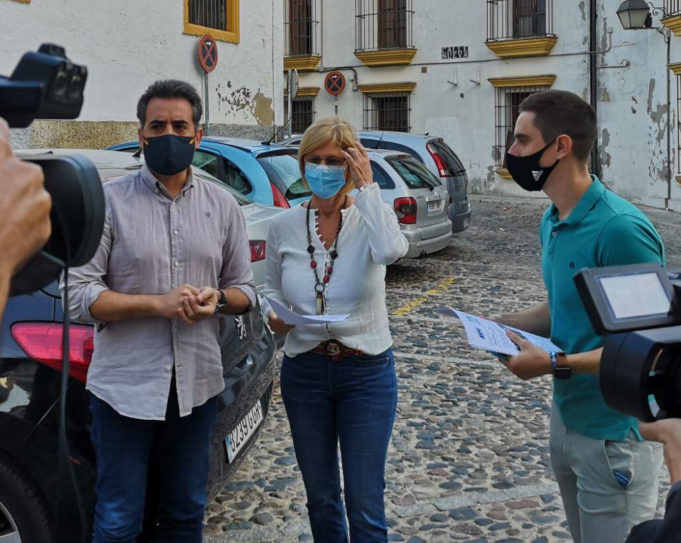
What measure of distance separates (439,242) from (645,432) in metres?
10.5

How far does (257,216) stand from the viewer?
6003mm

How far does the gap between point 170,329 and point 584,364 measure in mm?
1391

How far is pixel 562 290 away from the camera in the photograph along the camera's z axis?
3.02 m

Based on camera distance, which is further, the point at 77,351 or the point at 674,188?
the point at 674,188

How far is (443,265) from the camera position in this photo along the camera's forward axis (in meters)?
12.6

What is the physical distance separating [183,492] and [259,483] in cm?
160

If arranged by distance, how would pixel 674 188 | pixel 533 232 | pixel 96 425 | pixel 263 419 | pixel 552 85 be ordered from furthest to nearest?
1. pixel 552 85
2. pixel 674 188
3. pixel 533 232
4. pixel 263 419
5. pixel 96 425

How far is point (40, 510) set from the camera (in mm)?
3311

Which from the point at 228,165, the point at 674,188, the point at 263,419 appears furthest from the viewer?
the point at 674,188

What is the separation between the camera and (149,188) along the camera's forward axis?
3.32 m

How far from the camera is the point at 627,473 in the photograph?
9.43 ft

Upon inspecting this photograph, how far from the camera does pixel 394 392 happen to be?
3515mm

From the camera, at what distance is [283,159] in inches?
372

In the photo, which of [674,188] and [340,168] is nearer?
[340,168]

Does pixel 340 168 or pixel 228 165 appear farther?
pixel 228 165

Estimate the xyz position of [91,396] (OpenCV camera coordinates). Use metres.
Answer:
(-0.86, 0.43, 3.25)

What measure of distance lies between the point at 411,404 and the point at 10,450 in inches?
133

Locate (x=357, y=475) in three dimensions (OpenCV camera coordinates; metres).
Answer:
(0.06, 0.74, 3.41)

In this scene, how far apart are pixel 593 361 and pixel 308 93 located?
2766 centimetres

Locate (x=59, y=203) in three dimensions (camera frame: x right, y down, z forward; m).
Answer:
(-0.46, -0.11, 1.54)

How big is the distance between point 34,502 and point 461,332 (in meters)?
5.52

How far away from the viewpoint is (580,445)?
2941 mm
